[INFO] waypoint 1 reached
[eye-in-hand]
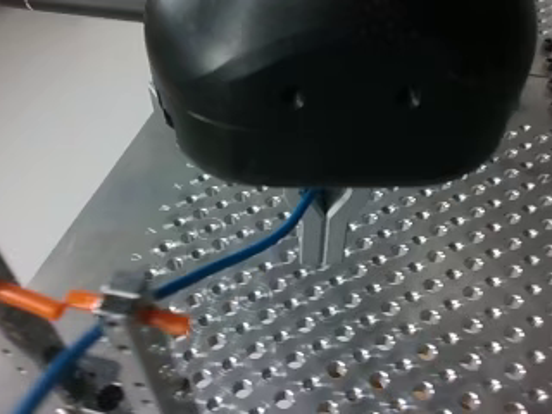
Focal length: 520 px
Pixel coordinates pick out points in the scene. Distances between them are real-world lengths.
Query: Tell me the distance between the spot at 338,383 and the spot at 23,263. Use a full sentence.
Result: The segment joining the spot at 338,383 and the spot at 23,263 has a length of 118.3 centimeters.
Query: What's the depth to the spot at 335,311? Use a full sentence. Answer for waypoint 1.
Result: The spot at 335,311 is at a depth of 26.7 centimeters.
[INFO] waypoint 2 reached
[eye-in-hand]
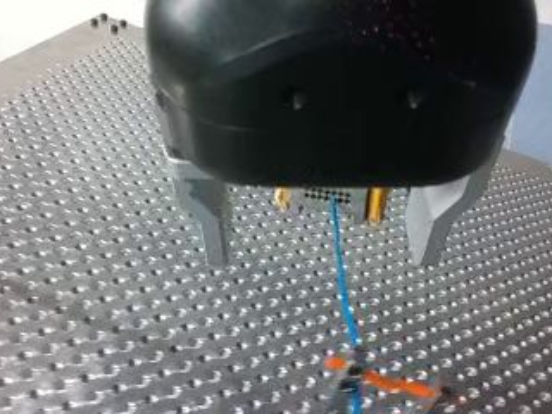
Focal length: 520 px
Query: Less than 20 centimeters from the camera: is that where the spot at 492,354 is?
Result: No.
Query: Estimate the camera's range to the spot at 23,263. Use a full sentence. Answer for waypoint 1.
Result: Measured from the camera, the spot at 23,263 is 124.3 centimeters away.
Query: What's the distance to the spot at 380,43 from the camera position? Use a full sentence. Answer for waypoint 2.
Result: The distance between the lens and the spot at 380,43 is 7.2 centimeters.
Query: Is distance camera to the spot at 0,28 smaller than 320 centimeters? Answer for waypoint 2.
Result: Yes.
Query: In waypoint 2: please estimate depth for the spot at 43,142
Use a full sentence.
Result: Looking through the camera, the spot at 43,142 is about 49.8 centimeters away.
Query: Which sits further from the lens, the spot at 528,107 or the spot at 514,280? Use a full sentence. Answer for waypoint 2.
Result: Comparing the spot at 514,280 with the spot at 528,107, the object at greater depth is the spot at 528,107.
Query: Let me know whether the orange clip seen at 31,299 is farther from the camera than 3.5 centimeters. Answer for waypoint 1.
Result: Yes.
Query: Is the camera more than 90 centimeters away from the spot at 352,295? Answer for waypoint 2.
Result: No.
